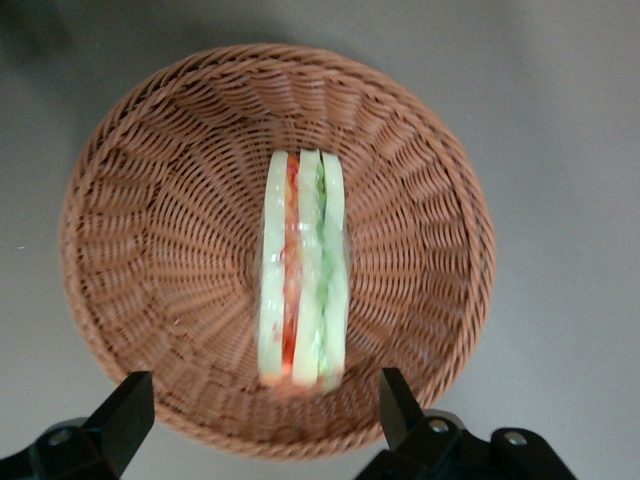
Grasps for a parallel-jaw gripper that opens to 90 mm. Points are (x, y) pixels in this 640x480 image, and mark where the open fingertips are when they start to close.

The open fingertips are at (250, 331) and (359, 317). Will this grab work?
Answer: Yes

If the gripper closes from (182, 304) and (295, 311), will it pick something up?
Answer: No

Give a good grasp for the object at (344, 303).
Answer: [[241, 318], [367, 321]]

